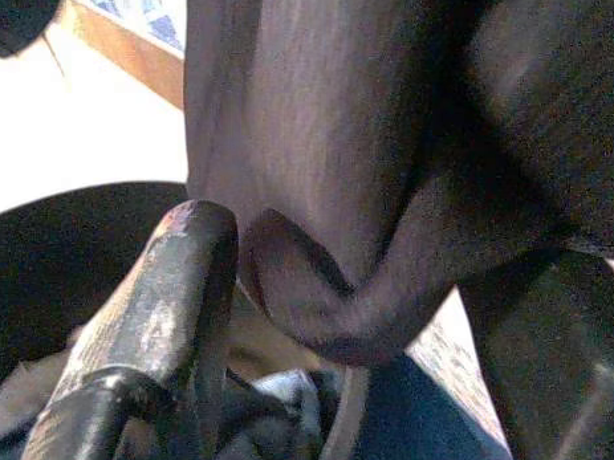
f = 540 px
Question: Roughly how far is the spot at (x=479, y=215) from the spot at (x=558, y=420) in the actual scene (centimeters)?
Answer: About 2.7 cm

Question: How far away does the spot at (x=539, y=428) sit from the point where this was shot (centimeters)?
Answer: About 7.0 cm

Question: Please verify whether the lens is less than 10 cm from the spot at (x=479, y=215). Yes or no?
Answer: Yes

